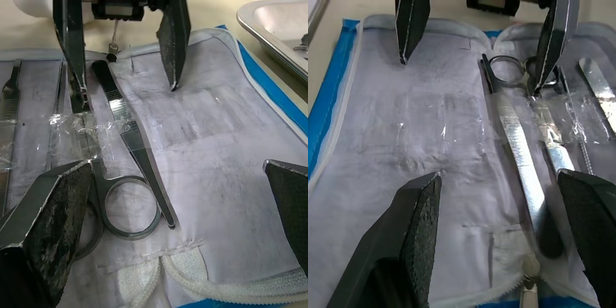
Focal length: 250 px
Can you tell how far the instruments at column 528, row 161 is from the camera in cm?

11.0

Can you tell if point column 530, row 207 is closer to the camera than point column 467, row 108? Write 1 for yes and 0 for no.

1

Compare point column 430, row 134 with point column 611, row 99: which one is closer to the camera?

point column 430, row 134

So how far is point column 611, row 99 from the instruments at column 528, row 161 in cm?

6.5

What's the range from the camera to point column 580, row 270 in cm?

8.4

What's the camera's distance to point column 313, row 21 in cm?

19.5

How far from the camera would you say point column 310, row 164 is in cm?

10.9

